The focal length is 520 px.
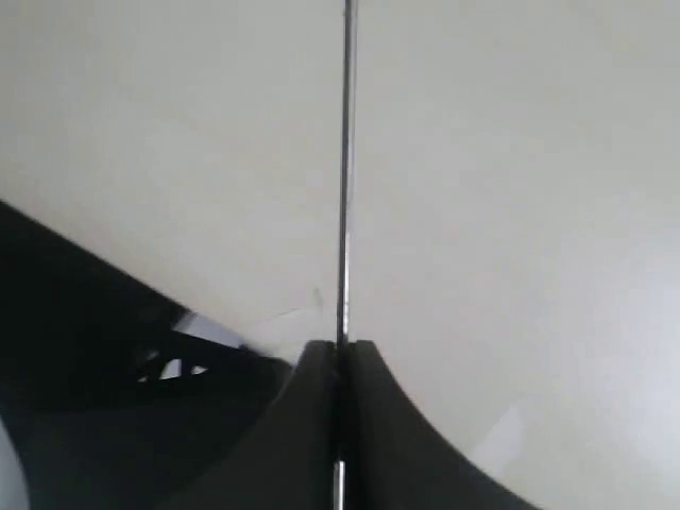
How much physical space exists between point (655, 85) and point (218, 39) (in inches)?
7.36

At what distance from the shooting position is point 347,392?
0.327 ft

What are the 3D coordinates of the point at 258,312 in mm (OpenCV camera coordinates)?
(-38, 38, 252)

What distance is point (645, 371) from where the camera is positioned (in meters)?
0.264

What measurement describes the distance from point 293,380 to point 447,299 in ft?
0.551

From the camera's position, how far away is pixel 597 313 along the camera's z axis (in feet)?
0.838

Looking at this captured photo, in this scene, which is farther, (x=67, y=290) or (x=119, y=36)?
(x=67, y=290)

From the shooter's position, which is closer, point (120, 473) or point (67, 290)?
point (67, 290)

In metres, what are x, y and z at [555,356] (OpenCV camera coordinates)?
(0.107, 0.060, 0.261)

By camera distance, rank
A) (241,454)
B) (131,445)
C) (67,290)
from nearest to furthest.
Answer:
1. (241,454)
2. (67,290)
3. (131,445)

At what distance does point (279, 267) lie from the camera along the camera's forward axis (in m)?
0.247

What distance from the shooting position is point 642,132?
0.232 m

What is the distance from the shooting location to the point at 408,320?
0.255 m

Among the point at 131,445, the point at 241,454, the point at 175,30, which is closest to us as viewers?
the point at 241,454

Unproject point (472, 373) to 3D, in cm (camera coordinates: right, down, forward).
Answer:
(6.7, 6.9, 26.3)

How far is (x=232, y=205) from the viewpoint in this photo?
239 millimetres

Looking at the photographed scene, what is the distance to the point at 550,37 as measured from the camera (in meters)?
0.221

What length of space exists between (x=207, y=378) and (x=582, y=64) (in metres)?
0.224

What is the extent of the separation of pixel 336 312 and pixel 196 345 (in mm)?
71

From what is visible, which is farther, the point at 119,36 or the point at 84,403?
the point at 84,403

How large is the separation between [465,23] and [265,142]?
3.88 inches

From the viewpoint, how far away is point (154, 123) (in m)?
0.230

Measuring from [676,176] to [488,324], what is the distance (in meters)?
0.107
